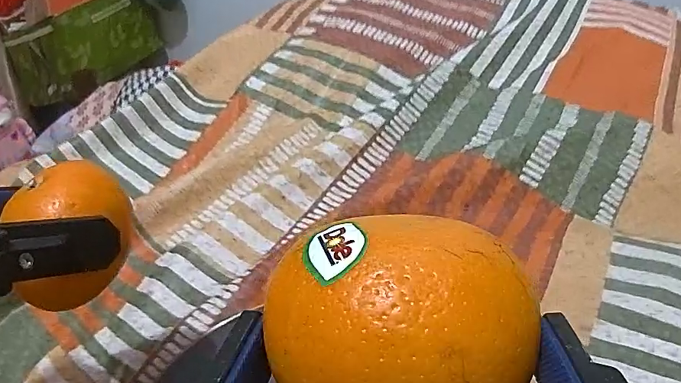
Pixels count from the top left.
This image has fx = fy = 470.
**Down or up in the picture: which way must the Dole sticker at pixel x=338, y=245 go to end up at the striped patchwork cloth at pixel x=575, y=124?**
up

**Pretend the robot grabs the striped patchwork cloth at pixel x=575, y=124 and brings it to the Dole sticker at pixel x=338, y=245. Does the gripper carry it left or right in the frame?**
left

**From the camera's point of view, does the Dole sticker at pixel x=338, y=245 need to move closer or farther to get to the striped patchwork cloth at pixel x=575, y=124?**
farther

